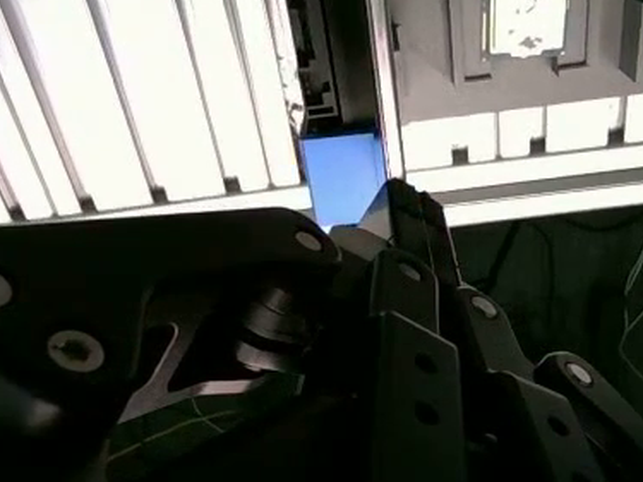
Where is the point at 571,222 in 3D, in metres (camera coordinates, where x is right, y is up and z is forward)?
(0.496, 0.037, 1.320)

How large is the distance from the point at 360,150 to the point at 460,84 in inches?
5.99

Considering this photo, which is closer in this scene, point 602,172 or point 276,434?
point 276,434

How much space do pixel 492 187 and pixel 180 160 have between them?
0.17 meters

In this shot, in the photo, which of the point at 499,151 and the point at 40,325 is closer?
the point at 40,325

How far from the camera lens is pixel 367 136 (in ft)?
0.57

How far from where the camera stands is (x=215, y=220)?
0.11 metres

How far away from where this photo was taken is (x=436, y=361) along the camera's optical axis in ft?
0.31

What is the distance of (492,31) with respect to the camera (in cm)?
29.7

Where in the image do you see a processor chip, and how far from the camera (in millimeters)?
[523,7], 290 millimeters

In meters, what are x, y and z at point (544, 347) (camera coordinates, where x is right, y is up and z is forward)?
(0.498, -0.237, 1.479)

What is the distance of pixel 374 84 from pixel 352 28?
0.049 feet

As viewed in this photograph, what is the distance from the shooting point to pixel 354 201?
0.18m

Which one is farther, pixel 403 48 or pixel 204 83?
pixel 204 83

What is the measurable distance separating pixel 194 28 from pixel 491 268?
1090 millimetres

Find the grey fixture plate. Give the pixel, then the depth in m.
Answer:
[566, 95], 0.322 m

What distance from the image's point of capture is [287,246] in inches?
4.43

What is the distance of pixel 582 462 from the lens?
0.09 m

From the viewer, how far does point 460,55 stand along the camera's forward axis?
0.998 feet
